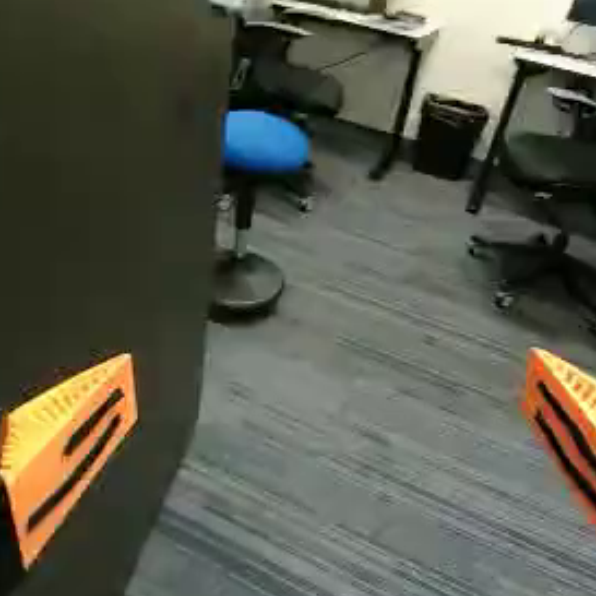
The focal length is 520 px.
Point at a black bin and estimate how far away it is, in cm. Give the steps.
Pixel: (453, 123)
Edge pixels: (421, 130), (475, 146)
Size in pixels = sqrt((475 - 421)^2 + (146 - 130)^2) = 56 px
Physical size: about 31.7 cm
Distance from the camera = focal length * physical size / size in pixels = 520 * 31.7 / 56 = 294.4 cm
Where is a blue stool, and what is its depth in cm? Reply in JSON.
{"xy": [267, 149], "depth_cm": 135.0}
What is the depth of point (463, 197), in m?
2.822
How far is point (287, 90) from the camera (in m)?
2.055
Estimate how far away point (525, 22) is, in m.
2.745
